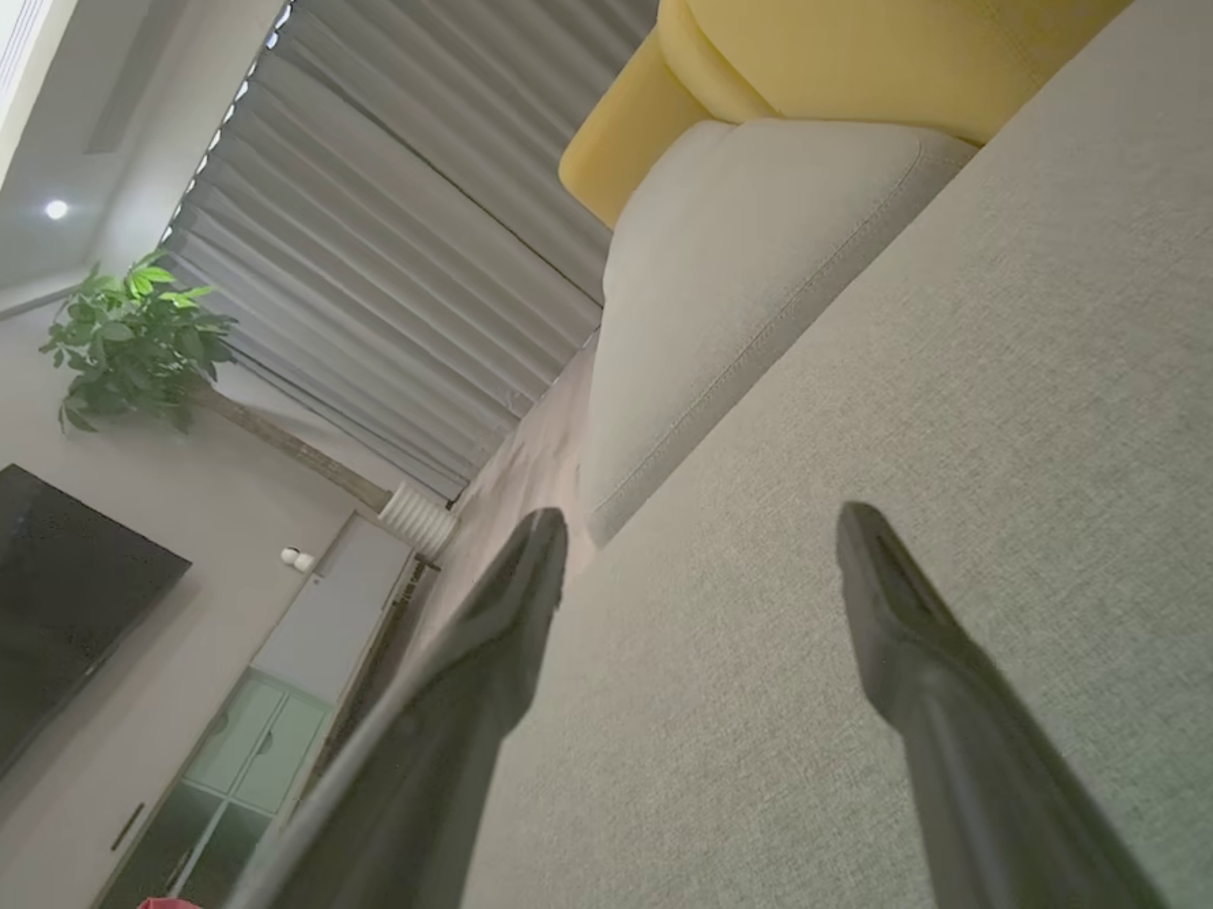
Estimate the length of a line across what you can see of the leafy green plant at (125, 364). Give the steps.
True span: about 74.7 cm
Edges: (85, 429), (174, 287)
Span in pixels = sqrt((174 - 85)^2 + (429 - 287)^2) = 168 px
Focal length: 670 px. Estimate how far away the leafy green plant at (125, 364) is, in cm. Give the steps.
Depth = focal length * true span / span in pixels = 670 * 74.7 / 168 = 297.9 cm
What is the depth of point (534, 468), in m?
2.943
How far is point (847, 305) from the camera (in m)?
0.415
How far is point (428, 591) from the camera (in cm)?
315.9
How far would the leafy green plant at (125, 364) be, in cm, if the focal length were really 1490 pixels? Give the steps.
Depth = focal length * true span / span in pixels = 1490 * 74.7 / 168 = 662.5 cm
